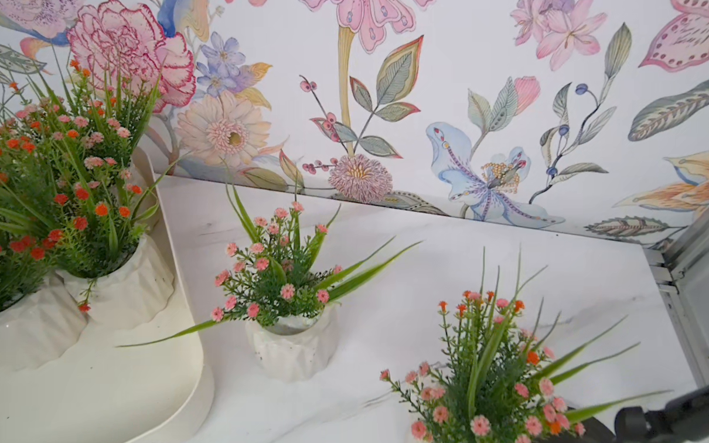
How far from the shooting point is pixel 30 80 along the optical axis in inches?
20.89

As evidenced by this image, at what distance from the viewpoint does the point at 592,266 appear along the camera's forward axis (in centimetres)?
51.3

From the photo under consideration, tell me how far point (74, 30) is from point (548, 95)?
0.54 meters

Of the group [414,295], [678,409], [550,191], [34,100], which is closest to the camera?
[678,409]

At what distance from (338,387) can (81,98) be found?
0.37 meters

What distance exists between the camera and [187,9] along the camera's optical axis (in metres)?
0.43

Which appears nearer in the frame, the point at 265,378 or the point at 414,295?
the point at 265,378

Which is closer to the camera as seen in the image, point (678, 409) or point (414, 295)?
point (678, 409)

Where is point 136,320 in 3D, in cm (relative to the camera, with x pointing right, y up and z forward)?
(-23.3, -10.0, 42.1)

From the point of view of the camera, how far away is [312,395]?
39.2 centimetres

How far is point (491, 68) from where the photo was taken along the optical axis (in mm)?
425

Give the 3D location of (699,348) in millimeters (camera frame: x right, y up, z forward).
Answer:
(455, -157, 495)

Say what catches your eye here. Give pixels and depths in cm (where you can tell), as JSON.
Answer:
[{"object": "tray", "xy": [197, 353]}, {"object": "pink-flowered pot", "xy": [292, 341], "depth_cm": 34.2}]

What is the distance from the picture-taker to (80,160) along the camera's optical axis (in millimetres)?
348

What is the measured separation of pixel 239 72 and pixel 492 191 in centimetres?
34.6

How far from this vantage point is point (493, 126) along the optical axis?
1.532 ft

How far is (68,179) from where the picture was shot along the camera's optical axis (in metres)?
0.33

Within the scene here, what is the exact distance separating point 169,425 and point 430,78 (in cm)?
39.9
